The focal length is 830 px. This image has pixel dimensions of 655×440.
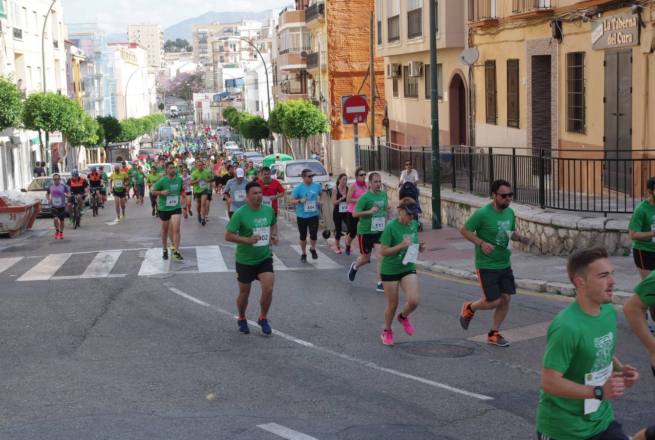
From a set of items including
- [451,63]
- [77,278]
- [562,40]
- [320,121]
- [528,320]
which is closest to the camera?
[528,320]

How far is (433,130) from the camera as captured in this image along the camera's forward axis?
1852 centimetres

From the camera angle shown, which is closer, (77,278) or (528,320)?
(528,320)

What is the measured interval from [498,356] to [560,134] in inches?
488

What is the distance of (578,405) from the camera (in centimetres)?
400

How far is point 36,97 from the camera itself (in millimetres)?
42406

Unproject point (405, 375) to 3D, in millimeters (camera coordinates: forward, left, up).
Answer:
(7859, -738, -1464)

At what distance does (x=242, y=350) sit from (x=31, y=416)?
264cm

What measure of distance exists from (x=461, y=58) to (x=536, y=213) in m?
9.83

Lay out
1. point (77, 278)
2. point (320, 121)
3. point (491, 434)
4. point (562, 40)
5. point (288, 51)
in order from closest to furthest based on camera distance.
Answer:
point (491, 434) → point (77, 278) → point (562, 40) → point (320, 121) → point (288, 51)

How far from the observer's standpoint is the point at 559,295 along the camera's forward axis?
1162cm

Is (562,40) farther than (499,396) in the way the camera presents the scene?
Yes

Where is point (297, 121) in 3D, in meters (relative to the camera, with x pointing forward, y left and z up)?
(53.78, 1.96, 6.33)

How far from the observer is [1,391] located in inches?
298

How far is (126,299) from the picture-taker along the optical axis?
12.1 m

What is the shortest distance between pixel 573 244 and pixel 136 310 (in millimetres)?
7147

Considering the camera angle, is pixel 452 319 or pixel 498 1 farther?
pixel 498 1

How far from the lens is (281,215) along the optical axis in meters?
27.0

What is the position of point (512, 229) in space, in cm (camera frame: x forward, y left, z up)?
(886, -197, -10)

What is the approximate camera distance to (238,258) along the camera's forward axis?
9781 millimetres

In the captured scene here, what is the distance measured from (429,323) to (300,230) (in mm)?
6126

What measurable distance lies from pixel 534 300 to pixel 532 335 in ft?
7.02

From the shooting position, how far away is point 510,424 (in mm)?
6395
